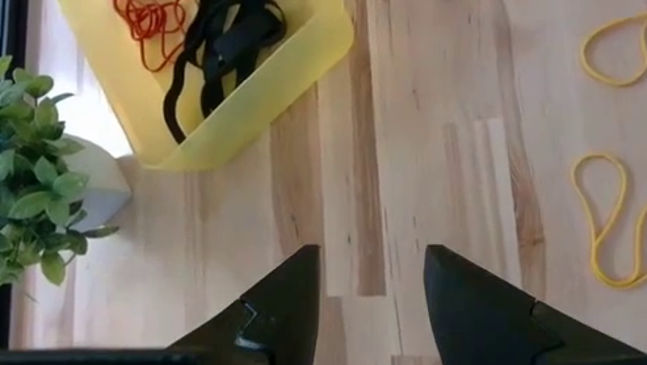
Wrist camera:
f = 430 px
(1) Relative to the camera, is the surface at column 507, row 137 farther off than the surface at column 299, row 246?
Solution: No
(2) The surface at column 315, row 61 and the surface at column 507, row 137: distance?
Solution: Estimated: 5.7 inches.
(3) So which is further, the surface at column 315, row 61 or the surface at column 307, row 356?
Solution: The surface at column 315, row 61 is further.
(4) Is the surface at column 500, row 16 less than 7.5 inches from the camera?
Solution: No
(5) Need depth of the surface at column 343, row 302 from the camera.
Solution: It's 12.1 inches away.
